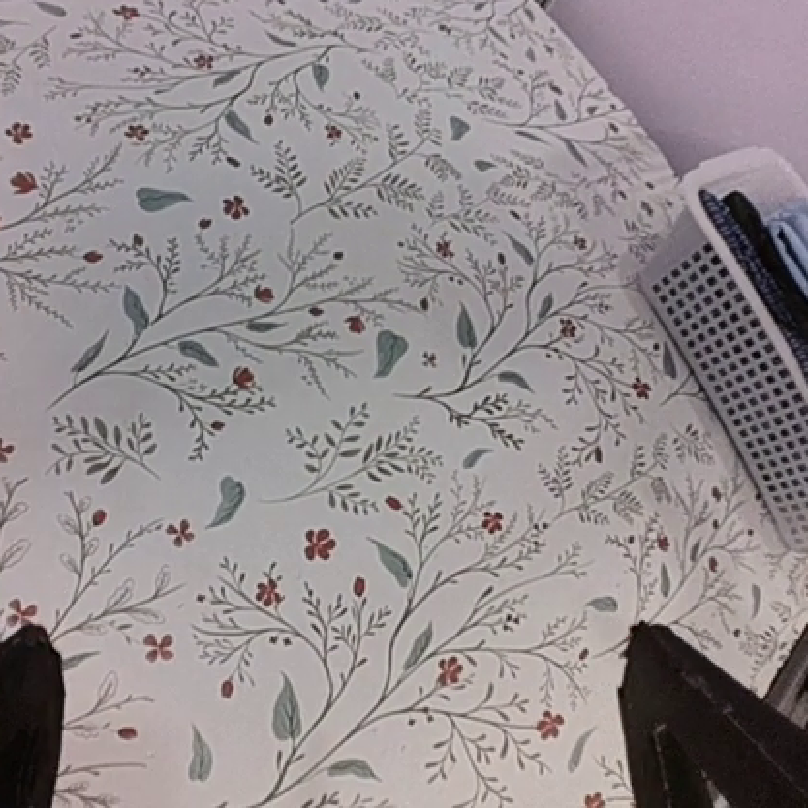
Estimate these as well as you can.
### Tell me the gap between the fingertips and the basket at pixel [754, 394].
0.447 m.

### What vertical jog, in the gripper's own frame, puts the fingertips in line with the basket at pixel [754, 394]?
0.132 m down.

